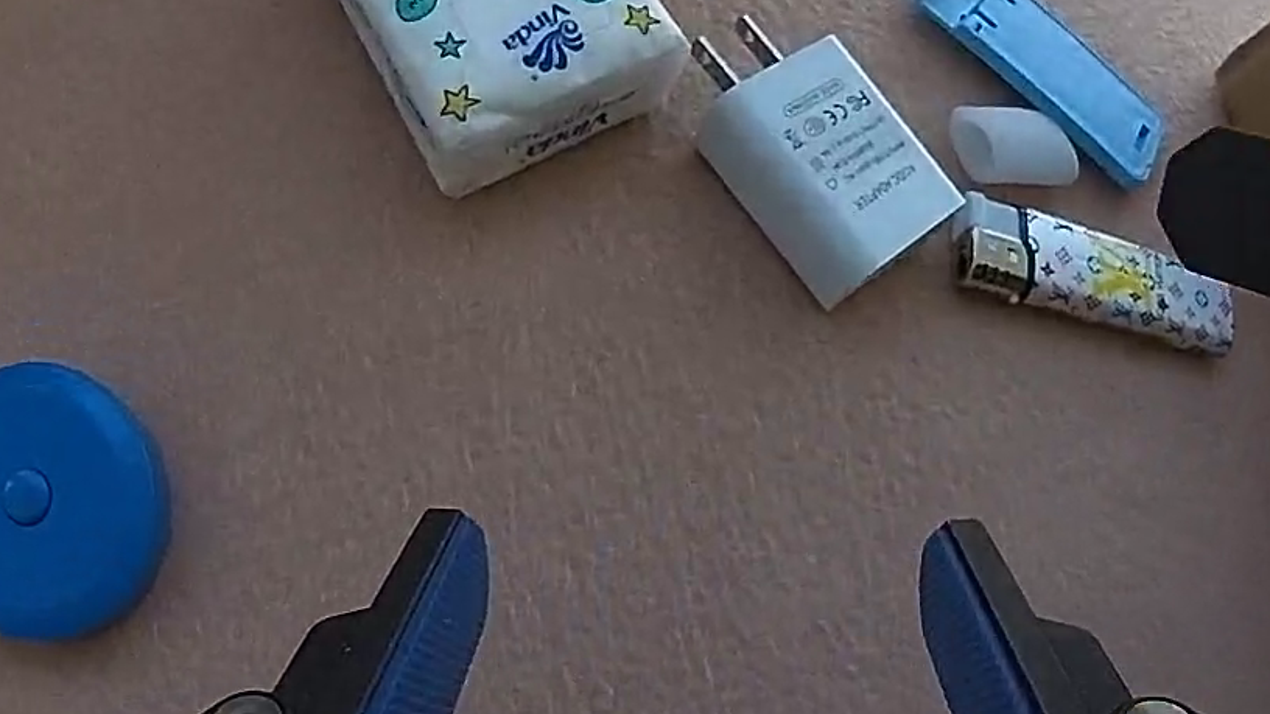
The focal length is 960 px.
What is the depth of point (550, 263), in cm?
18.7
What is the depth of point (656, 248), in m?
0.195
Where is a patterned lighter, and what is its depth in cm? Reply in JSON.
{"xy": [1098, 285], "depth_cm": 21.0}
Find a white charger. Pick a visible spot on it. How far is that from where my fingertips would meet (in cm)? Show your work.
Where the fingertips would meet: at (703, 529), depth ≈ 13.1 cm
White charger: at (833, 192), depth ≈ 18.4 cm
Forward = object depth - fingertip depth = 18.4 - 13.1 = 5.3 cm
Right of the fingertips ≈ 2.5 cm
Down from the fingertips ≈ -5.2 cm
Total distance = sqrt(forward^2 + right^2 + down^2) = sqrt(5.3^2 + 2.5^2 + (-5.2)^2) = 7.8 cm
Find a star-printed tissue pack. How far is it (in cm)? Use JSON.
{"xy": [491, 21], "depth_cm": 17.1}
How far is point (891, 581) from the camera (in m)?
0.183
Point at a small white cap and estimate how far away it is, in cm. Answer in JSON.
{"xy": [1012, 148], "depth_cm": 21.6}
